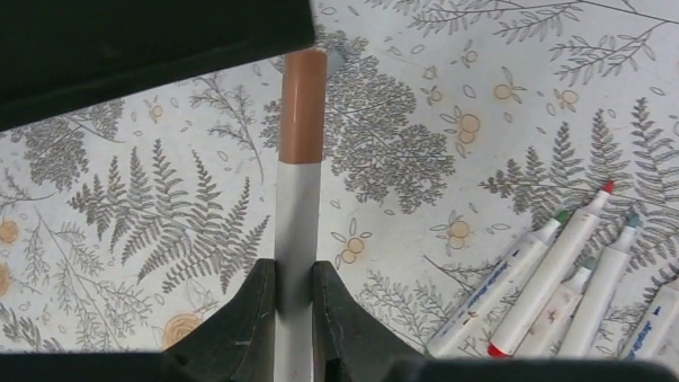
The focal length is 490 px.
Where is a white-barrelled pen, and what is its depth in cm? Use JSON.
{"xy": [305, 63], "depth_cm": 12.7}
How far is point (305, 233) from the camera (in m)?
0.14
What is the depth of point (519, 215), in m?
0.27
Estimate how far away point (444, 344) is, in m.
0.27
